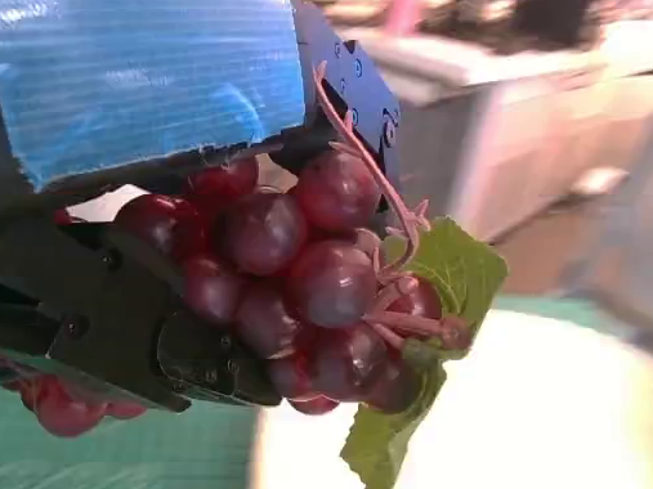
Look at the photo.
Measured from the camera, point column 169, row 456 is 26.3 centimeters away.
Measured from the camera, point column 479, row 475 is 27.8 centimeters away.
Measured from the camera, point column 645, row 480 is 28.3 centimeters away.
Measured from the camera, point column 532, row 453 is 29.6 centimeters away.
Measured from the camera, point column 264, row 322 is 9.6 centimeters away.
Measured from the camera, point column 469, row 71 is 129.3 centimeters away.
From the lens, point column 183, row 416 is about 28.7 centimeters away.
